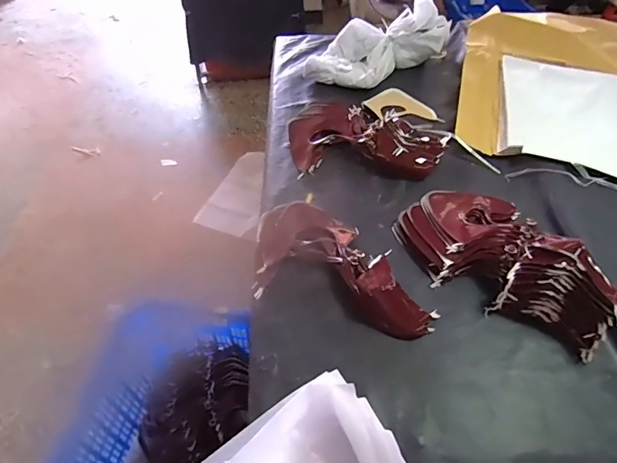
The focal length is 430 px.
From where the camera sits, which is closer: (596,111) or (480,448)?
(480,448)

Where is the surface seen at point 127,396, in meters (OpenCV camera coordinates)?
(-0.480, 0.436, 1.165)

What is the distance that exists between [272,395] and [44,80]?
94.51 inches

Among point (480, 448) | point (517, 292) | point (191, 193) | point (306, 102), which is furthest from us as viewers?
point (191, 193)

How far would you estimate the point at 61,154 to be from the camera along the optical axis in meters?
1.936

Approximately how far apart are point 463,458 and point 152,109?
2.144 meters

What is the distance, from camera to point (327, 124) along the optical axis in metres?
0.970

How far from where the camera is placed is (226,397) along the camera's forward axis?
1142mm

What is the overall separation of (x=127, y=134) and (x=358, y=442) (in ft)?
6.462

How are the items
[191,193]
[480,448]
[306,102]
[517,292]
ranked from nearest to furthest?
1. [480,448]
2. [517,292]
3. [306,102]
4. [191,193]

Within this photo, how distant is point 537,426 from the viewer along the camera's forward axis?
593 millimetres

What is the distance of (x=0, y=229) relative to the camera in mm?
1660

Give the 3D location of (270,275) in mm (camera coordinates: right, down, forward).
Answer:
(-64, 74, 731)

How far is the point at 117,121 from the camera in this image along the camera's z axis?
212.6 cm

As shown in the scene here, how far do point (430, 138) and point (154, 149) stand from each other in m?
1.484

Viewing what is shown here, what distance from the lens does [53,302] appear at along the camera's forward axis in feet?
4.843

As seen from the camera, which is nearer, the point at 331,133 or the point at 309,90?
the point at 331,133

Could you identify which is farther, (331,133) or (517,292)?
(331,133)

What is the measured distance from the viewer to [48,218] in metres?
1.718

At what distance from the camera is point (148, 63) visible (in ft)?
8.166

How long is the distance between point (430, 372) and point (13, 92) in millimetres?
2514

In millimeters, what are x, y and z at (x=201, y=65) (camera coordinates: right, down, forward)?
(-567, -884, 2256)

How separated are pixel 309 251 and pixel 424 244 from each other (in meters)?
0.199
